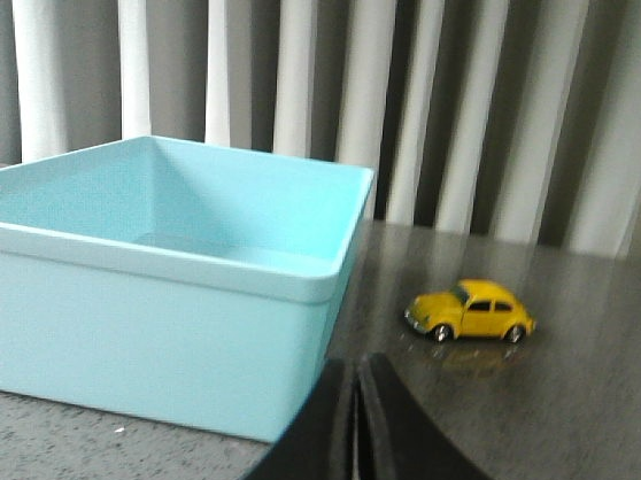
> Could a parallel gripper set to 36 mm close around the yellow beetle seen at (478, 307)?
no
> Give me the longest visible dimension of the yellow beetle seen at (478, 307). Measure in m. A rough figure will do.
0.10
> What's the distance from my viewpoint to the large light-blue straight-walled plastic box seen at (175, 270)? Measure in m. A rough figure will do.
0.28
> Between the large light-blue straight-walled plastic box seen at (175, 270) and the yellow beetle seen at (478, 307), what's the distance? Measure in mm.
266
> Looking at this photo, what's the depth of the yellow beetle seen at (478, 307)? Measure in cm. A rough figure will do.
46
